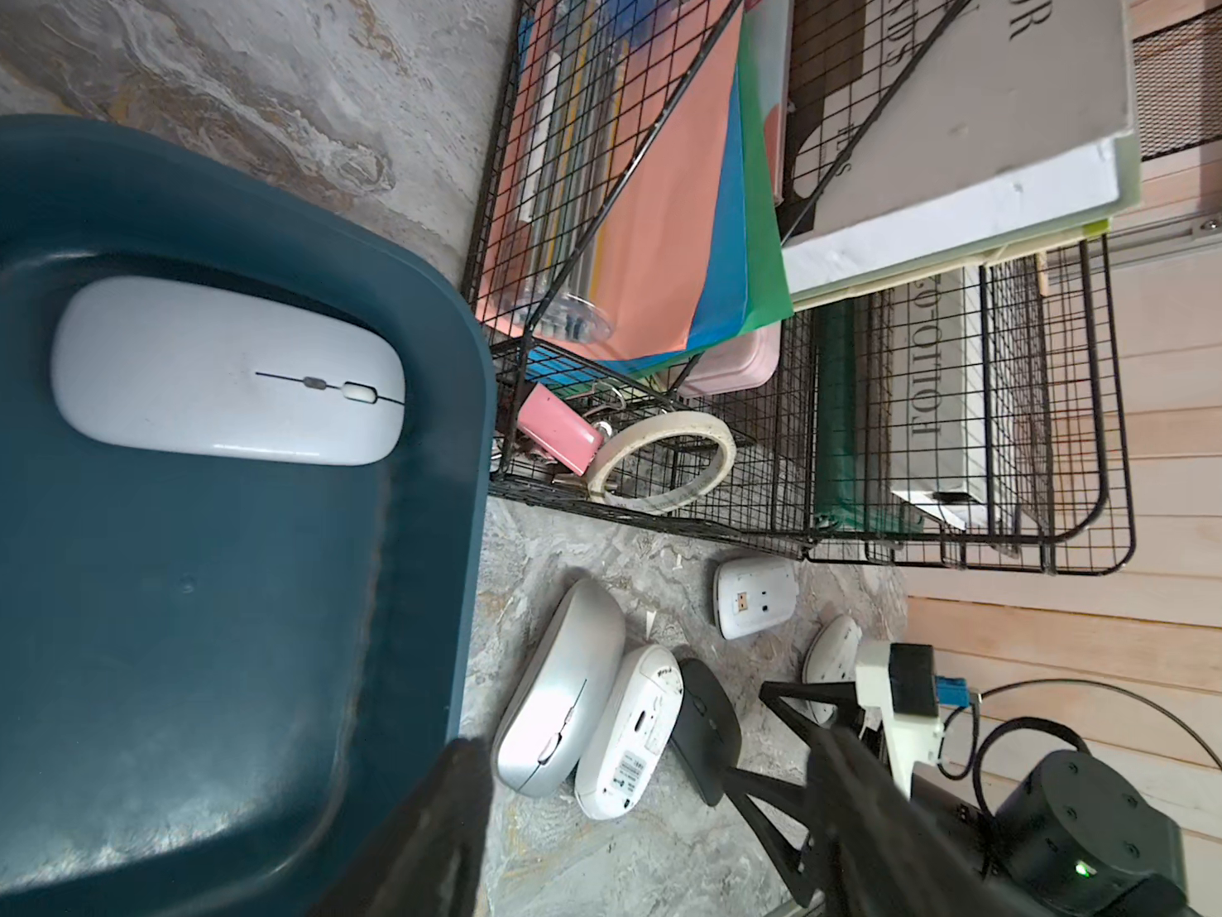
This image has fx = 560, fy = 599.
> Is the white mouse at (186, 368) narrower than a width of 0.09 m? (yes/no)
Yes.
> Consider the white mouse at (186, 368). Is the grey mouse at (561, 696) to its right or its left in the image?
Right.
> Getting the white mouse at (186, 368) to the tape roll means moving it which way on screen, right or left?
Right.
